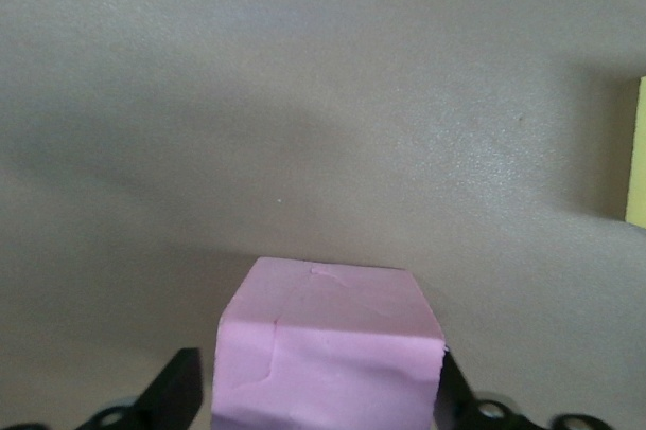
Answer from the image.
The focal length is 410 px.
Quick one: fingertip distance to the pink block seen at (326, 368) (cm)? Reply in plain English.
About 6.0 cm.
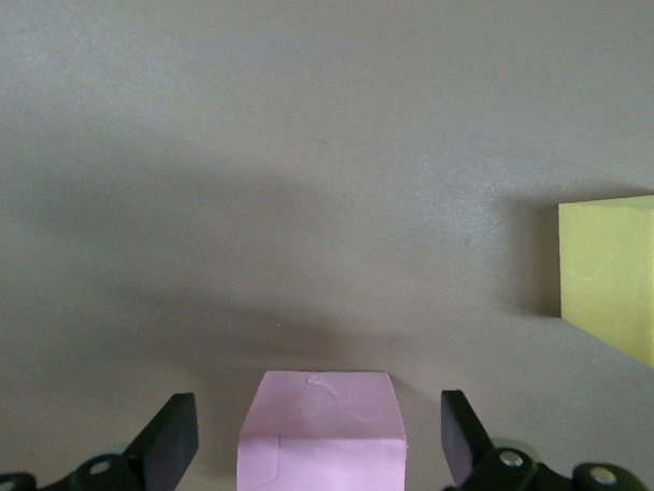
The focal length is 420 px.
Quick one: fingertip distance to the yellow block seen at (629, 276) (cm)? Reply in plain English.
About 13.0 cm.
